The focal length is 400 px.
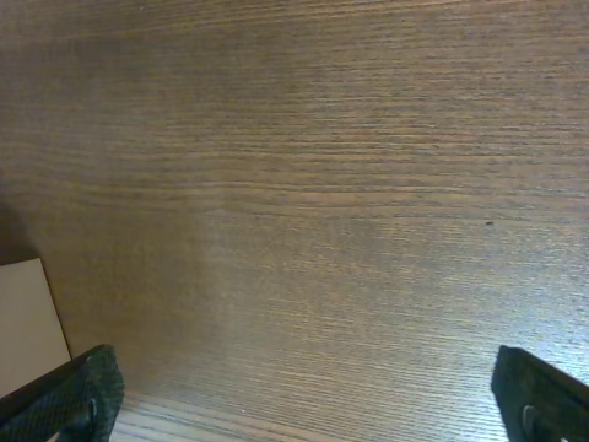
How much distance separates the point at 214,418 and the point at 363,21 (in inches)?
10.16

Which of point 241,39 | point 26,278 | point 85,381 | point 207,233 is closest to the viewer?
point 85,381

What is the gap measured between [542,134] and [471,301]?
91mm

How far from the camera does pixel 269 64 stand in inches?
8.56

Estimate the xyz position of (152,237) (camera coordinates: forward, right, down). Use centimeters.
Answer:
(25.7, -9.0, 1.0)

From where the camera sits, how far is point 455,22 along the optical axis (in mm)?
188

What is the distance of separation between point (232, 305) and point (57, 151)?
0.155 meters

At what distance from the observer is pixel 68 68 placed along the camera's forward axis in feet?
0.835

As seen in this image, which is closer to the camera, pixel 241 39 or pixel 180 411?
pixel 241 39

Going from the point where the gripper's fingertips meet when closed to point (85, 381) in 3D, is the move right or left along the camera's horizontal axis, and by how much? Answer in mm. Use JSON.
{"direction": "left", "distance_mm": 46}

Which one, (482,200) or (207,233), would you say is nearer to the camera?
(482,200)

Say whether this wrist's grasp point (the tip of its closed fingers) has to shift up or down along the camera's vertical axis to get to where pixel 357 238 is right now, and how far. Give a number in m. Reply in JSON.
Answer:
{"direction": "up", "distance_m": 0.025}

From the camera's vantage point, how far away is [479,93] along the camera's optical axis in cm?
19.0

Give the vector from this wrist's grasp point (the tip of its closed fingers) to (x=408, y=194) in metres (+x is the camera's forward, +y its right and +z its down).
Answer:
(0.113, 0.056, -0.048)

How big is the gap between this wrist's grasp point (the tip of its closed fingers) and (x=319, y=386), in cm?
16.0

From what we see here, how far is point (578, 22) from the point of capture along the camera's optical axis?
17.4 centimetres

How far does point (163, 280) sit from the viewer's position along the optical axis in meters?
0.260

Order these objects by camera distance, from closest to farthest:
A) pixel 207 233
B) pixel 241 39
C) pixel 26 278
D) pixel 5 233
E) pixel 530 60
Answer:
pixel 530 60, pixel 241 39, pixel 207 233, pixel 26 278, pixel 5 233

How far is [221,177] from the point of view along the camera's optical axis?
0.776ft

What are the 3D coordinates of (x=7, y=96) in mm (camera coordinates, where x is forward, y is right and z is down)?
(272, -192, -84)

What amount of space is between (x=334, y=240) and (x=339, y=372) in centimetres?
8.0

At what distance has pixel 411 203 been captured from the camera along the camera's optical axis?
0.208 metres

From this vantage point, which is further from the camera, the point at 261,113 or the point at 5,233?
the point at 5,233

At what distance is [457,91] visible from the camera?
0.633ft

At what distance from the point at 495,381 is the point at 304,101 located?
0.542 feet

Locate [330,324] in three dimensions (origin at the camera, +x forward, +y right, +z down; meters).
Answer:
(0.232, 0.021, 0.060)

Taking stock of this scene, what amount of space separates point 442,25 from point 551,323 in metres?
0.160
